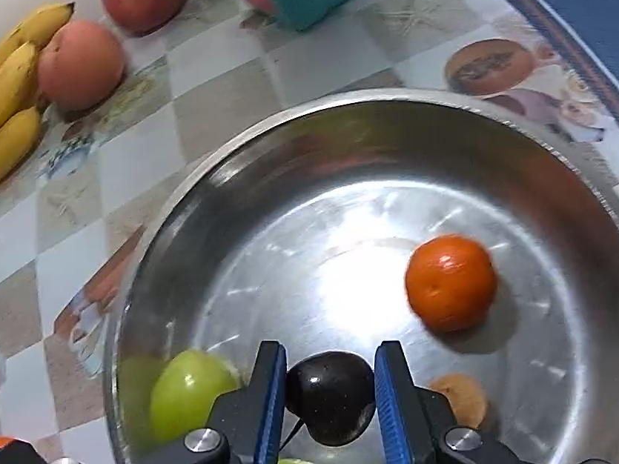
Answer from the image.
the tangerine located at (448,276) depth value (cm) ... 15.8
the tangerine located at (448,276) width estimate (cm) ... 3.4
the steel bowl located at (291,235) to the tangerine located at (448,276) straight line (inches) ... 3.4
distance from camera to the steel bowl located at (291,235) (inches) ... 8.6
